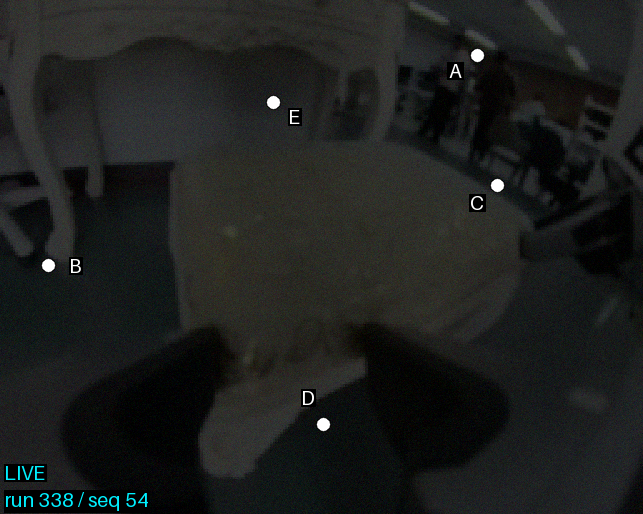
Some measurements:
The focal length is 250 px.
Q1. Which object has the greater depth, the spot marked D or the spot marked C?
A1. The spot marked C.

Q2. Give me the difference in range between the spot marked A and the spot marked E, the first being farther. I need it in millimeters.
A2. 3932 mm.

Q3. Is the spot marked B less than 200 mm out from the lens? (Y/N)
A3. N.

